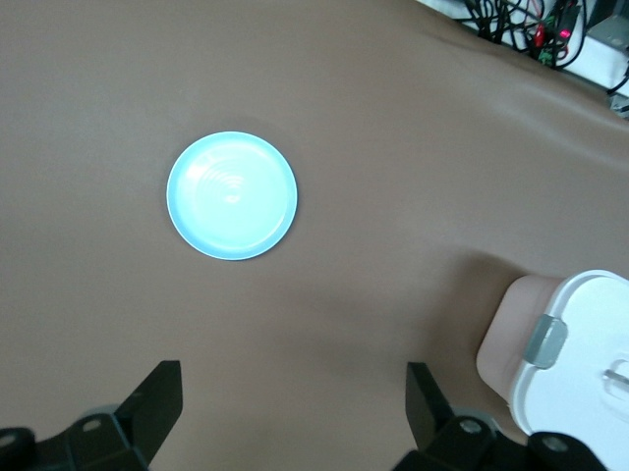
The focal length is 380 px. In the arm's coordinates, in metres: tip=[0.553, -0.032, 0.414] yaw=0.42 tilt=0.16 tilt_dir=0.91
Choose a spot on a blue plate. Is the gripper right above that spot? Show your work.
Blue plate: at (232, 188)
Spot straight below the gripper: (273, 277)
Gap right in the image ≈ -0.057 m
Gap up in the image ≈ 0.134 m
Image right, in the arm's axes = (cos(yaw), sin(yaw)) = (cos(0.42), sin(0.42)) = (0.913, 0.408)
Image up, in the arm's axes = (-sin(yaw), cos(yaw)) = (-0.408, 0.913)
Move = gap right × image right + gap up × image up = -0.057 × (0.913, 0.408) + 0.134 × (-0.408, 0.913) = (-0.107, 0.099) m
New position = tip + move = (0.553, -0.032) + (-0.107, 0.099) = (0.446, 0.067) m
Length of the move = √((-0.107)² + 0.099²) = 0.146 m
Lined up (within 0.02 m)? 0.146 ≥ 0.02, so no
